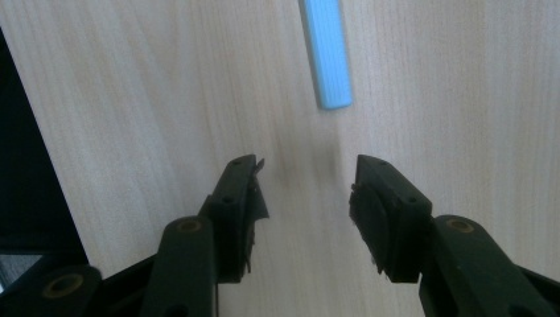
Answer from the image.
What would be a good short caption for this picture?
Open gripper near a blue bar
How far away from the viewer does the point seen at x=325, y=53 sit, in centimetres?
11.6 cm.
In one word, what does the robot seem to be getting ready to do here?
Grasping
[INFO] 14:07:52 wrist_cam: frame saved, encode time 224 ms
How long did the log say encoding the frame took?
The log gives an encode time of 224 ms.
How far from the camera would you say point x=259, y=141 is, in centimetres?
12.7 cm.
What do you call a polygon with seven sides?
A heptagon
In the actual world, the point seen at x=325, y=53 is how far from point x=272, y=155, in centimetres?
4.8 cm.
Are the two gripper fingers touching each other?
No, there is a gap between them.
